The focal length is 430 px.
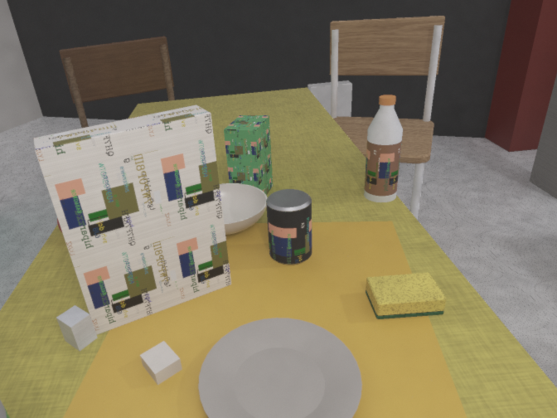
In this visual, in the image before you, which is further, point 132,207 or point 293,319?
point 293,319

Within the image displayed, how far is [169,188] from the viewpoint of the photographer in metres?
0.556

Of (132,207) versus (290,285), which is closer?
(132,207)

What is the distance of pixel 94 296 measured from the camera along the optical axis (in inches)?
22.14

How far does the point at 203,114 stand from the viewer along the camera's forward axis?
541 mm

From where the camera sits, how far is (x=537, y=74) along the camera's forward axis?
2434 millimetres

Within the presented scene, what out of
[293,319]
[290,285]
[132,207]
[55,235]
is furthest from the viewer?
[55,235]

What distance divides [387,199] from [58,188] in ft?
2.092

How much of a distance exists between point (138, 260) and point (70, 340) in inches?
5.73

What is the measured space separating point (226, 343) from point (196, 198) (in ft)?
0.651

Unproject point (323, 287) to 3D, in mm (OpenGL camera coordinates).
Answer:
(69, -121, -667)

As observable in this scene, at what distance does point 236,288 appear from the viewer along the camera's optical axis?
0.671 metres

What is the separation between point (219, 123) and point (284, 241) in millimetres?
866

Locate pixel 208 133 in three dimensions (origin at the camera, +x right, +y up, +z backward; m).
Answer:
(-0.092, 0.100, -0.554)

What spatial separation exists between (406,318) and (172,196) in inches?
14.22

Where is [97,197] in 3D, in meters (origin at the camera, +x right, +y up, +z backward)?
(-0.225, 0.014, -0.511)

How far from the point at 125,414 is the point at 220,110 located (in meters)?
1.276

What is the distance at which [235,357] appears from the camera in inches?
21.18

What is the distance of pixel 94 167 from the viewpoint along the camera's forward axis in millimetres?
495

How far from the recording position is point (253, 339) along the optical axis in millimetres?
560

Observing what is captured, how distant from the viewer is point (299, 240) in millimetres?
696

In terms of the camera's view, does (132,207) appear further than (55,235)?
No

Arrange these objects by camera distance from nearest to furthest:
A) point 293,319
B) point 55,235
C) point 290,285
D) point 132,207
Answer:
point 132,207, point 293,319, point 290,285, point 55,235
